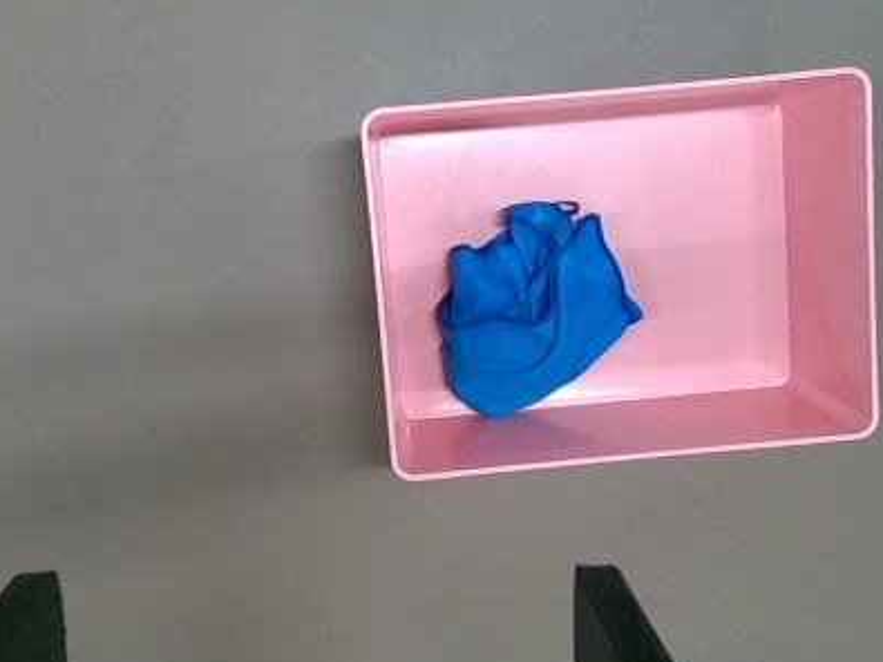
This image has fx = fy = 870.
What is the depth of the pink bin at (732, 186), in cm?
59.1
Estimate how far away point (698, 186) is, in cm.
64.0
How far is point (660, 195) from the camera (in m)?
0.641
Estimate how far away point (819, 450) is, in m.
0.666
